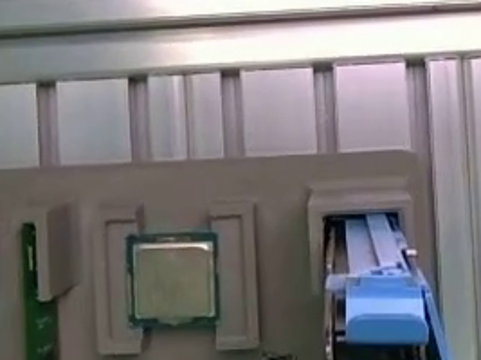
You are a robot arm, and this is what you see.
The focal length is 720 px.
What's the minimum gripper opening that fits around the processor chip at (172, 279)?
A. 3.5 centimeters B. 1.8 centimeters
A
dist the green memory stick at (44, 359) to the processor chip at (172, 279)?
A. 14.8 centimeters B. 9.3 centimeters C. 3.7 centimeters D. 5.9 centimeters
D
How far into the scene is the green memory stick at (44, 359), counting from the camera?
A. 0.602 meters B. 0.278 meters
B
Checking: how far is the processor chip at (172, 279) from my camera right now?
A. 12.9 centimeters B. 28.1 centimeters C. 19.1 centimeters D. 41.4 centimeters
B
